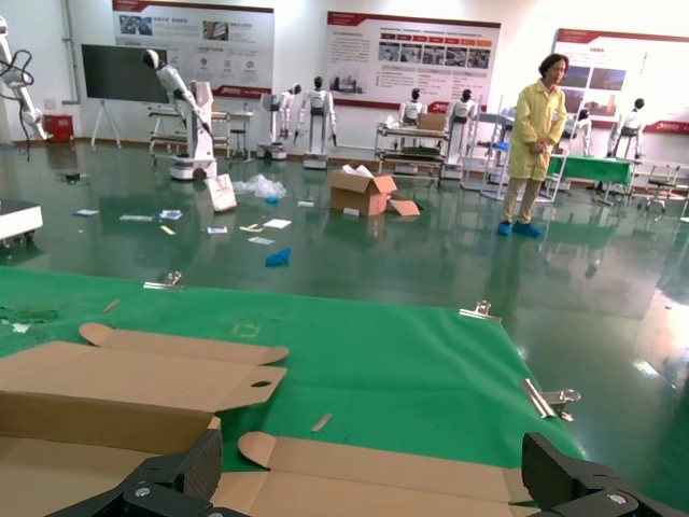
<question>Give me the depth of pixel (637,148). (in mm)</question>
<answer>The depth is 5529 millimeters.</answer>
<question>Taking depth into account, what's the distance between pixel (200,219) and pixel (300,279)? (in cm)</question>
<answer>Approximately 153.3 centimeters.</answer>
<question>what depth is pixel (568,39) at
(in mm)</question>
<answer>5485 millimeters.</answer>
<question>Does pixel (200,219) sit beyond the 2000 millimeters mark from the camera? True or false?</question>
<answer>true</answer>
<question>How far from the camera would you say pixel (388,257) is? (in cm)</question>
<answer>Maybe 333.4 centimeters.</answer>
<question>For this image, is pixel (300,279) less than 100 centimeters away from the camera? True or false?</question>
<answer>false</answer>
